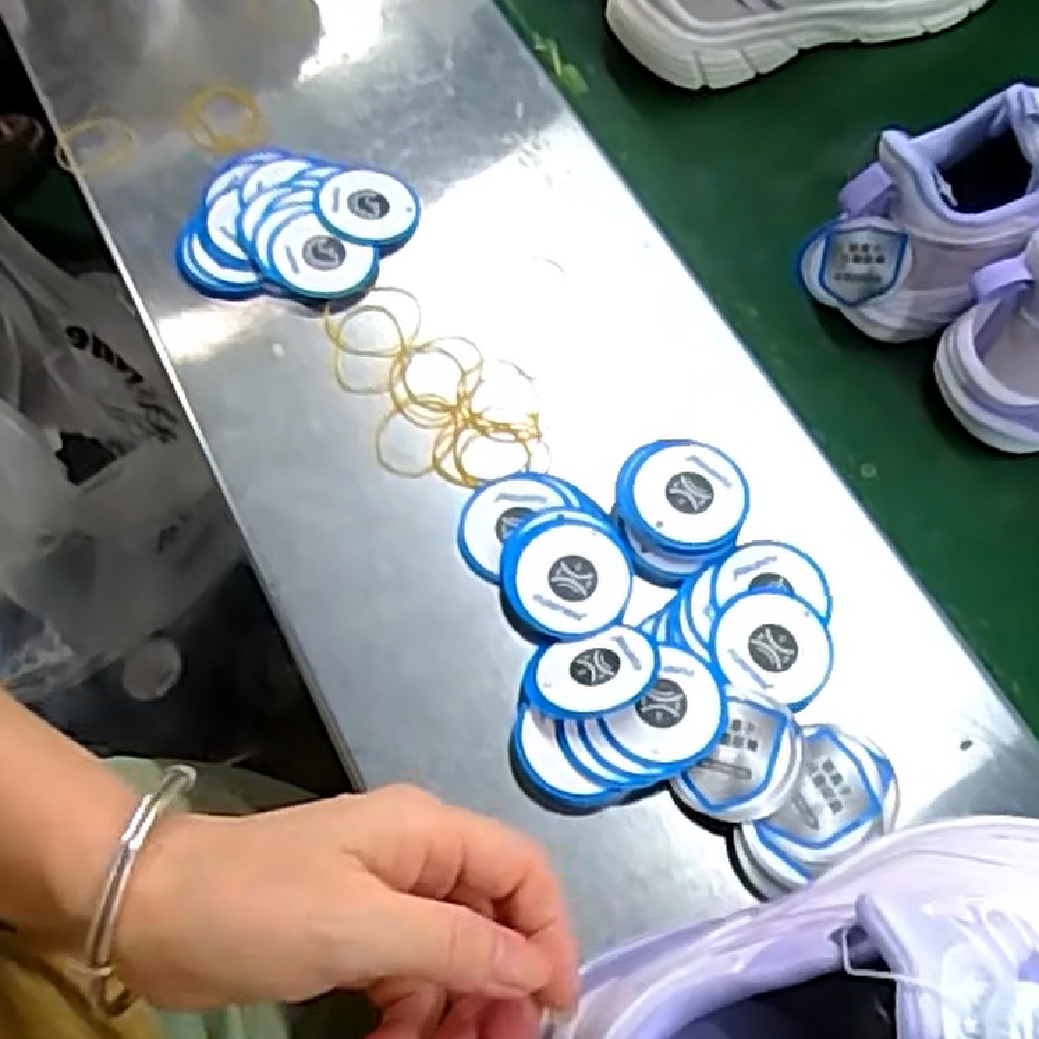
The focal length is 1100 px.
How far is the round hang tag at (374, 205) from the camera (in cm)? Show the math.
Endpoints: (316, 210), (420, 210)
True size ≈ 5.0 cm
Size in the image = 420 − 316 = 104 px
Distance = focal length × true size ÷ size in the image = 1100 × 5.0 ÷ 104 = 52.9 cm
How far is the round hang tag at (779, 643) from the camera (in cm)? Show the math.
Endpoints: (709, 650), (833, 650)
True size ≈ 4.9 cm
Size in the image = 833 − 709 = 124 px
Distance = focal length × true size ÷ size in the image = 1100 × 4.9 ÷ 124 = 43.5 cm
